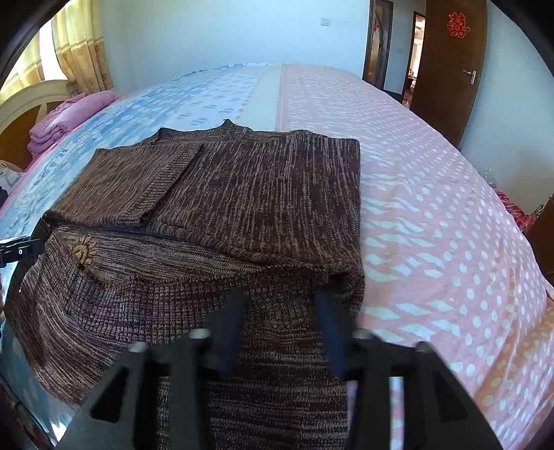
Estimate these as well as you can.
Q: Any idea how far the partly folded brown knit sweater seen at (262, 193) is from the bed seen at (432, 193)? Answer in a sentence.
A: It's about 182 mm.
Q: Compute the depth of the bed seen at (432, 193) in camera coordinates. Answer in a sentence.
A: I'd estimate 186 mm.
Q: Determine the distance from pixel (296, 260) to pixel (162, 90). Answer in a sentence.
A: That's roughly 939 mm.
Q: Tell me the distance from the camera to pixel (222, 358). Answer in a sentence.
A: That's 64 mm.
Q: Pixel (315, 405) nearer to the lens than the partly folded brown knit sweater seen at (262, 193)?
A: yep
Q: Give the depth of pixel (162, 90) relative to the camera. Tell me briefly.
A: 625 mm, roughly.
